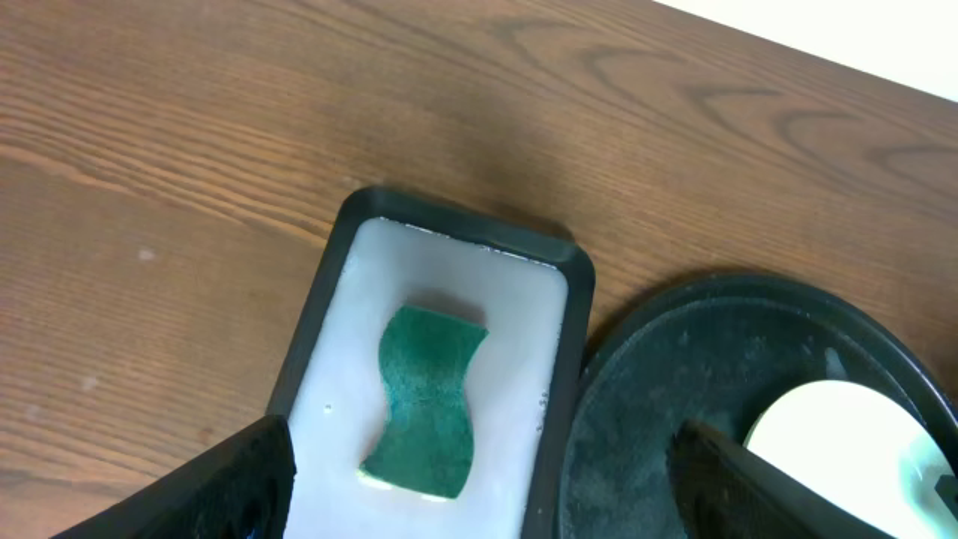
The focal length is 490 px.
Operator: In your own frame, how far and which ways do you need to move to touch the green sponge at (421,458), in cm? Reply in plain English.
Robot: To land the fingertips on the green sponge at (421,458), translate the gripper 4 centimeters left, 17 centimeters down and 15 centimeters forward.
